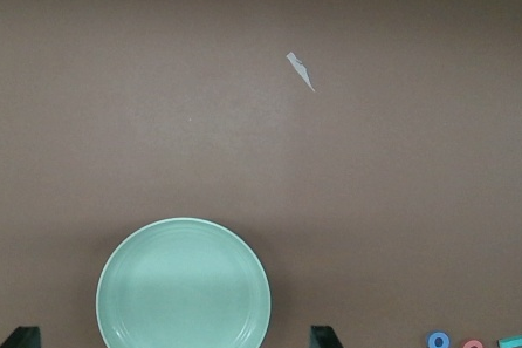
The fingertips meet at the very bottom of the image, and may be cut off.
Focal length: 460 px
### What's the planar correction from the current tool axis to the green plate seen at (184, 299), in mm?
15 mm to the left / 130 mm down

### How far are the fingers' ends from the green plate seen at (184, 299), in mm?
~386 mm

